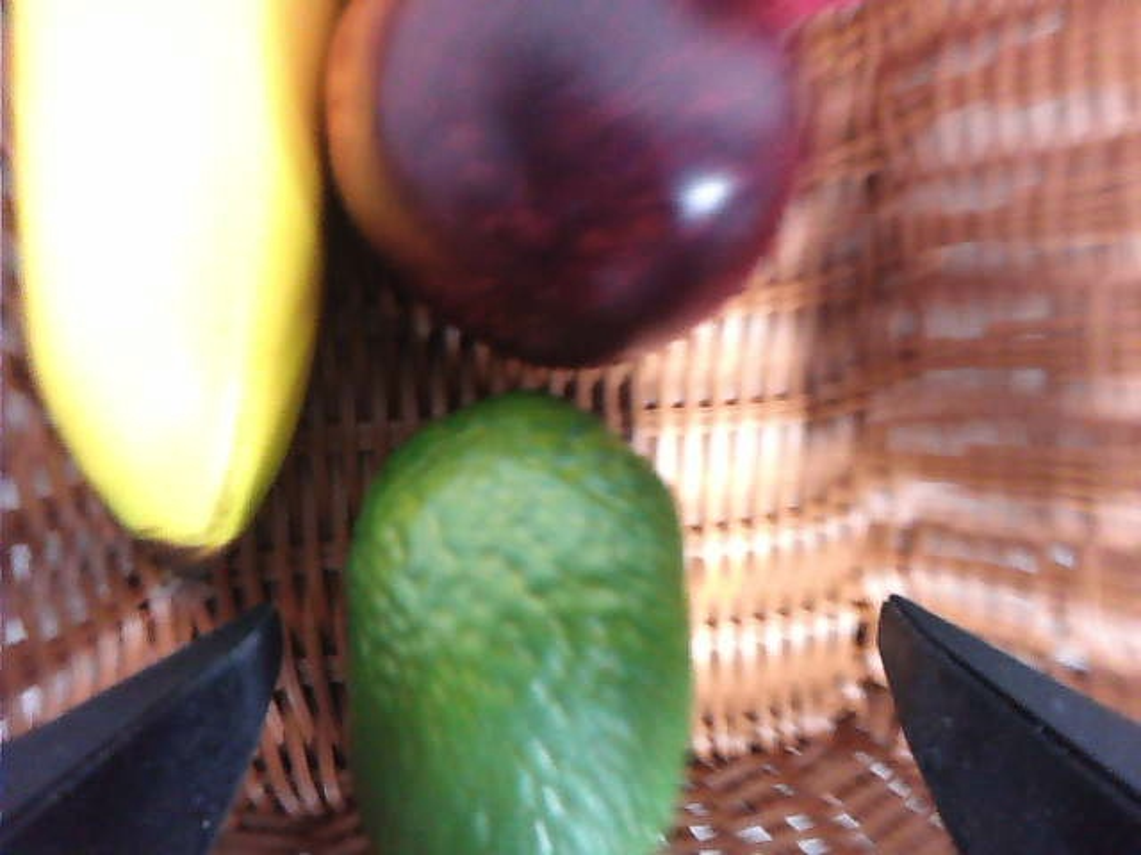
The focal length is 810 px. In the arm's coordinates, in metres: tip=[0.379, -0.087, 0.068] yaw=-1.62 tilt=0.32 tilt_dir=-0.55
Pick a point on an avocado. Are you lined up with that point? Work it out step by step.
Avocado: at (516, 642)
Spot straight below the gripper: (590, 622)
Gap right in the picture ≈ -0.013 m
Gap up in the picture ≈ 0.004 m
Picture right, in the arm's axes = (cos(yaw), sin(yaw)) = (cos(-1.62), sin(-1.62)) = (-0.049, -0.999)
Picture up, in the arm's axes = (-sin(yaw), cos(yaw)) = (0.999, -0.049)
Move = gap right × picture right + gap up × picture up = -0.013 × (-0.049, -0.999) + 0.004 × (0.999, -0.049) = (0.005, 0.013) m
Target = tip + move = (0.379, -0.087) + (0.005, 0.013) = (0.384, -0.074) m
Distance to move = √(0.005² + 0.013²) = 0.014 m
Lined up (within 0.02 m)? 0.014 < 0.02, so yes
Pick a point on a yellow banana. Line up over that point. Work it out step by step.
Yellow banana: at (170, 268)
Spot straight below the gripper: (590, 622)
Gap right in the picture ≈ -0.057 m
Gap up in the picture ≈ 0.052 m
Picture right, in the arm's axes = (cos(yaw), sin(yaw)) = (cos(-1.62), sin(-1.62)) = (-0.049, -0.999)
Picture up, in the arm's axes = (-sin(yaw), cos(yaw)) = (0.999, -0.049)
Move = gap right × picture right + gap up × picture up = -0.057 × (-0.049, -0.999) + 0.052 × (0.999, -0.049) = (0.055, 0.054) m
Target = tip + move = (0.379, -0.087) + (0.055, 0.054) = (0.434, -0.033) m
Distance to move = √(0.055² + 0.054²) = 0.077 m
Lined up before moving (within 0.02 m)? 0.077 ≥ 0.02, so no
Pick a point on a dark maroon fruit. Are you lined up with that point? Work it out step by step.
Dark maroon fruit: at (571, 159)
Spot straight below the gripper: (590, 622)
Gap right in the picture ≈ -0.007 m
Gap up in the picture ≈ 0.063 m
Picture right, in the arm's axes = (cos(yaw), sin(yaw)) = (cos(-1.62), sin(-1.62)) = (-0.049, -0.999)
Picture up, in the arm's axes = (-sin(yaw), cos(yaw)) = (0.999, -0.049)
Move = gap right × picture right + gap up × picture up = -0.007 × (-0.049, -0.999) + 0.063 × (0.999, -0.049) = (0.063, 0.004) m
Target = tip + move = (0.379, -0.087) + (0.063, 0.004) = (0.442, -0.083) m
Distance to move = √(0.063² + 0.004²) = 0.063 m
Lined up (within 0.02 m)? 0.063 ≥ 0.02, so no
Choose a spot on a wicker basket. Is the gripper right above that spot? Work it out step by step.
Wicker basket: at (926, 357)
Spot straight below the gripper: (590, 622)
Gap right in the picture ≈ 0.066 m
Gap up in the picture ≈ 0.040 m
Picture right, in the arm's axes = (cos(yaw), sin(yaw)) = (cos(-1.62), sin(-1.62)) = (-0.049, -0.999)
Picture up, in the arm's axes = (-sin(yaw), cos(yaw)) = (0.999, -0.049)
Move = gap right × picture right + gap up × picture up = 0.066 × (-0.049, -0.999) + 0.040 × (0.999, -0.049) = (0.037, -0.068) m
Target = tip + move = (0.379, -0.087) + (0.037, -0.068) = (0.416, -0.155) m
Distance to move = √(0.037² + (-0.068)²) = 0.077 m
Lined up (within 0.02 m)? 0.077 ≥ 0.02, so no
